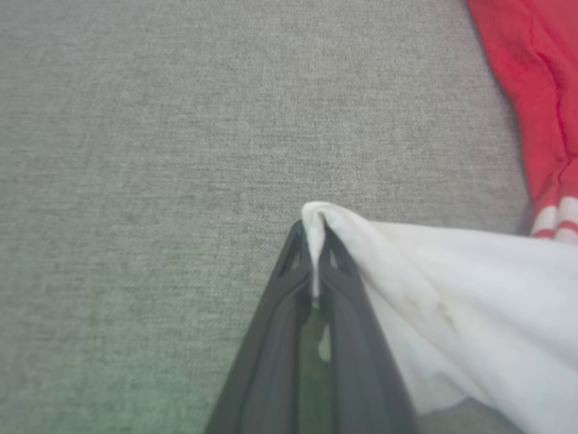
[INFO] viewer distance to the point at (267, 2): 0.156 metres
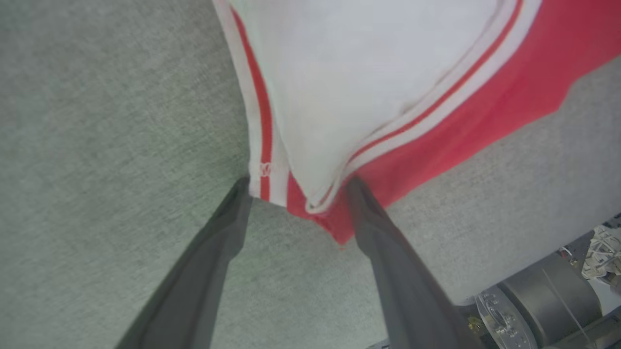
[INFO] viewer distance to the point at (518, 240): 0.141 metres
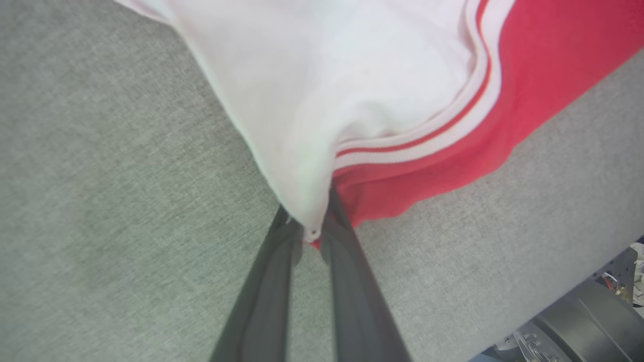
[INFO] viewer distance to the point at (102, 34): 0.087 metres
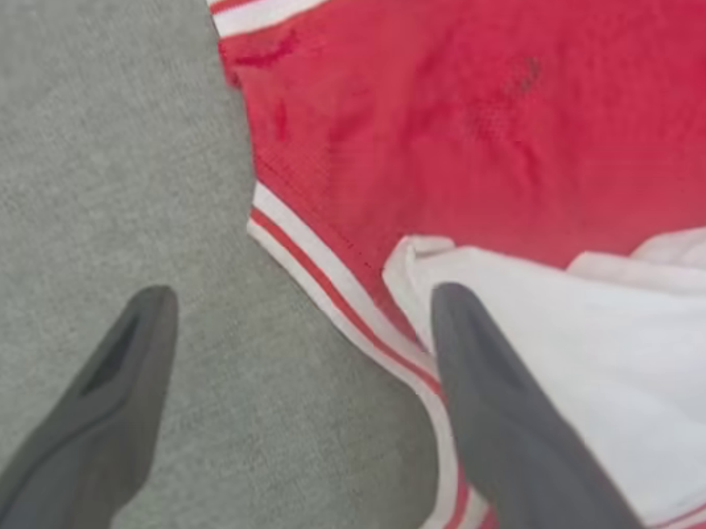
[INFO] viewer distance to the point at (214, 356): 0.201 metres
